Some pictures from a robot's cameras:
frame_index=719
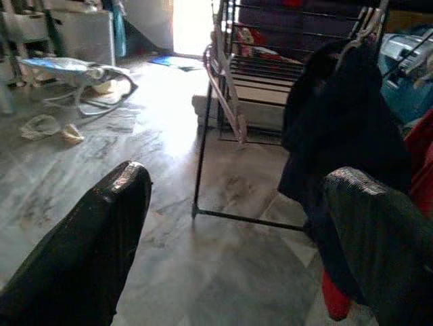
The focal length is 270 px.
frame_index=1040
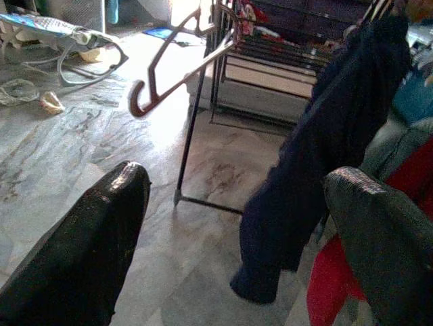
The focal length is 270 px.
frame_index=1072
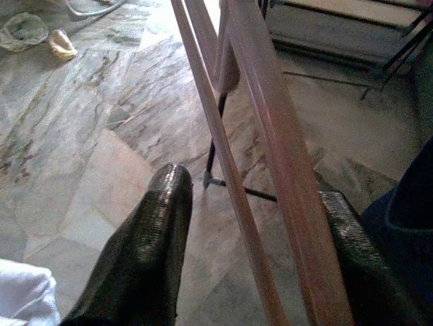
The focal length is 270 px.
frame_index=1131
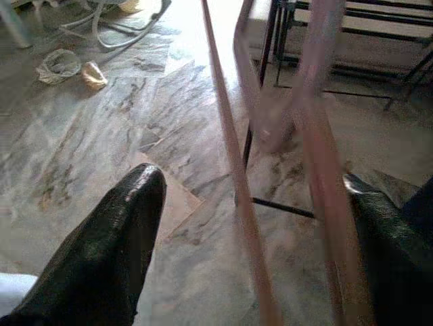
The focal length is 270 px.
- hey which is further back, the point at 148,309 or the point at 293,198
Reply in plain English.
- It's the point at 293,198.
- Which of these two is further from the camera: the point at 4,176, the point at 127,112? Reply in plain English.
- It would be the point at 127,112.
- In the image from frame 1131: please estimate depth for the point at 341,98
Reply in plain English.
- About 1129 millimeters from the camera.
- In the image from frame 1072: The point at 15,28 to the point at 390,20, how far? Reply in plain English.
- Around 1463 millimeters.
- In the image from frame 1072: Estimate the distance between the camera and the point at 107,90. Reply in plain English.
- Roughly 1020 millimeters from the viewpoint.
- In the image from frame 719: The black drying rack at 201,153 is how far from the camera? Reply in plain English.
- About 989 millimeters from the camera.
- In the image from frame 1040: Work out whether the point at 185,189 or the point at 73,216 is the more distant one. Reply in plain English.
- The point at 185,189, it's more distant.
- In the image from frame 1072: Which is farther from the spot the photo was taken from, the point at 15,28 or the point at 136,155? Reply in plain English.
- The point at 15,28 is further away.
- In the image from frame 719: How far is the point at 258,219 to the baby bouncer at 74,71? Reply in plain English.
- I'd say 1258 millimeters.
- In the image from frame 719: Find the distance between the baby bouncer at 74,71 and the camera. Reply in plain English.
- Maybe 1501 millimeters.
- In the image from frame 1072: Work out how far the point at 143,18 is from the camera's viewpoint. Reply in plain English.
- Approximately 1297 millimeters.
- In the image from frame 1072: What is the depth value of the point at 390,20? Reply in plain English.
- Roughly 937 millimeters.
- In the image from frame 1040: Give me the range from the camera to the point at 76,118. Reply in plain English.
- It's 1305 millimeters away.
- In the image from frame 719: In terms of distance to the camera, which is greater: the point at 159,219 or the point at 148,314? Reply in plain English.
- Looks like the point at 159,219.
